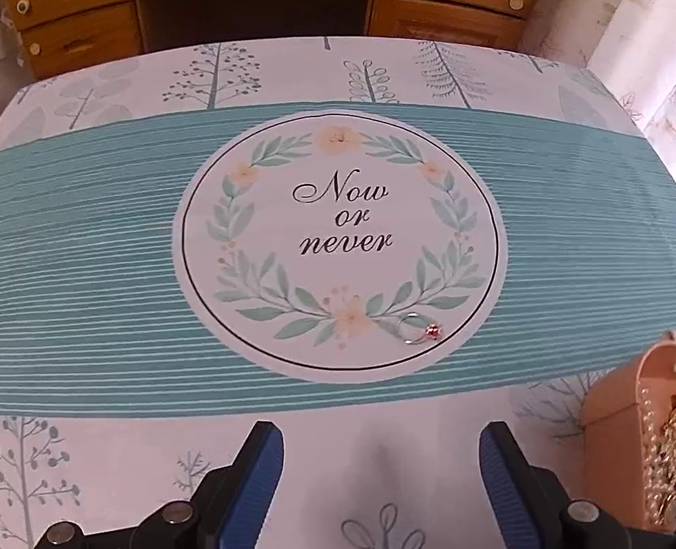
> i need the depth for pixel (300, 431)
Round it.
19 cm
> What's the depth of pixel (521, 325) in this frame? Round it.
22 cm
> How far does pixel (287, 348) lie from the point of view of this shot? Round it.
21 cm
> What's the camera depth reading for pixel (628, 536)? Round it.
6 cm
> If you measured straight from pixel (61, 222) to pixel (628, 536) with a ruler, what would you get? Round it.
32 cm
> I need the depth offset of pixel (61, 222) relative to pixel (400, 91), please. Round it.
-9 cm
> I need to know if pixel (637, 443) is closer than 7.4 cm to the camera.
no
